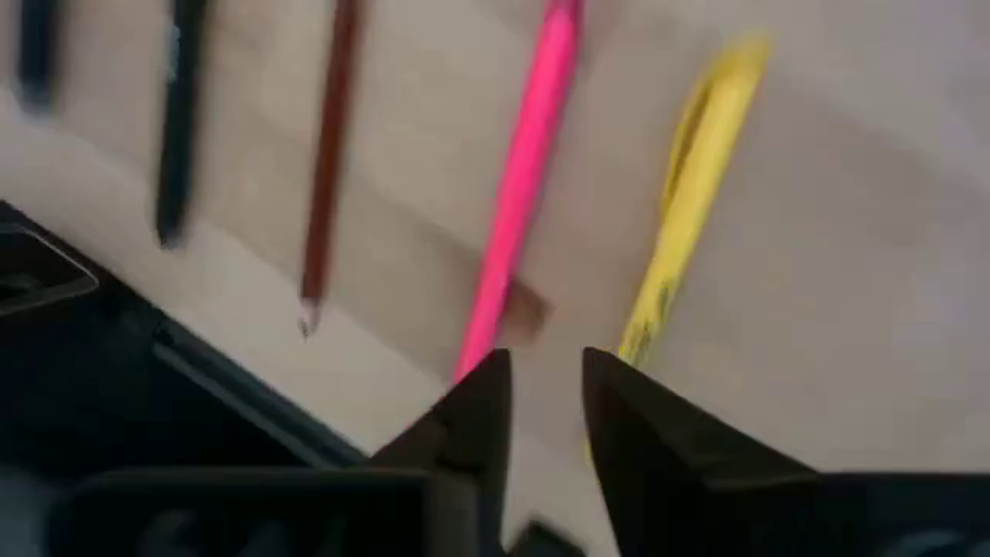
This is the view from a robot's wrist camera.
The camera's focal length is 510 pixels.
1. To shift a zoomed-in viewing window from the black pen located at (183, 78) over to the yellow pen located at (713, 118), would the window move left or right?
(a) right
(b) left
(a)
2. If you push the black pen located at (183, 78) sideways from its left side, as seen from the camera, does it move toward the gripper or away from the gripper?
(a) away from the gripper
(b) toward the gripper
(b)
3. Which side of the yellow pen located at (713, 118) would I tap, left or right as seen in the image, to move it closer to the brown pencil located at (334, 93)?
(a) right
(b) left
(a)
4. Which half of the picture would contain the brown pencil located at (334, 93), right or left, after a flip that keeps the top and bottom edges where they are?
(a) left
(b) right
(b)
